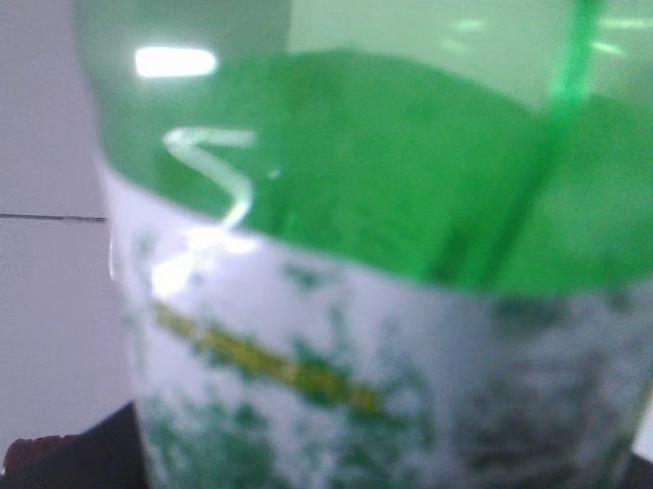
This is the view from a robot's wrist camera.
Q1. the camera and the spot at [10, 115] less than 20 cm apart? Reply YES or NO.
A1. NO

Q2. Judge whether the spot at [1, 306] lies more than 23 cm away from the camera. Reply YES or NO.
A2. YES

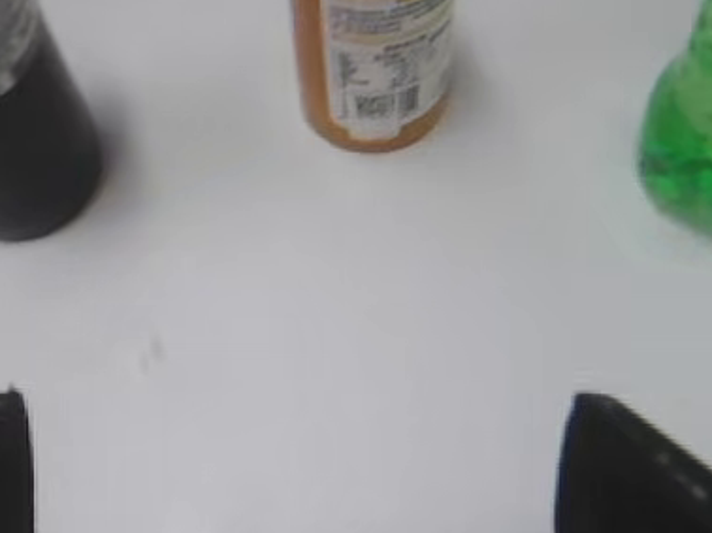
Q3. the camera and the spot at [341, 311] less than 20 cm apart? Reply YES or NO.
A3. NO

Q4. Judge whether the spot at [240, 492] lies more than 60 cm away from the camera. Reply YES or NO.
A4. NO

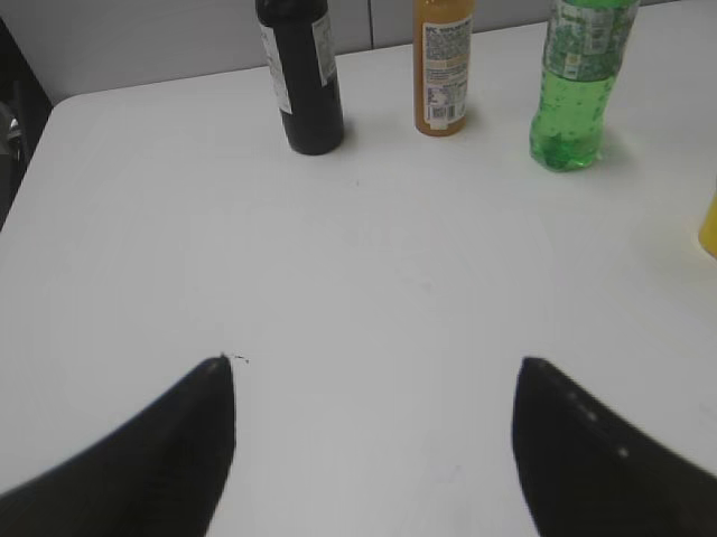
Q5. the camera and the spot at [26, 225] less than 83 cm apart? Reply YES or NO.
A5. YES

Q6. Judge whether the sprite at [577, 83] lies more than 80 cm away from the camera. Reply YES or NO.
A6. NO

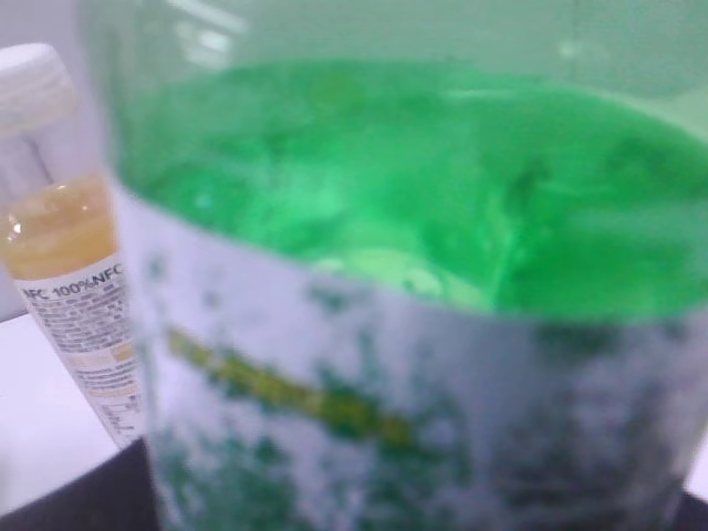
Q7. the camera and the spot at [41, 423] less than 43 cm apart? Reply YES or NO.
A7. YES

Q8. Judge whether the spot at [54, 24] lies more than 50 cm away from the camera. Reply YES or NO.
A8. NO

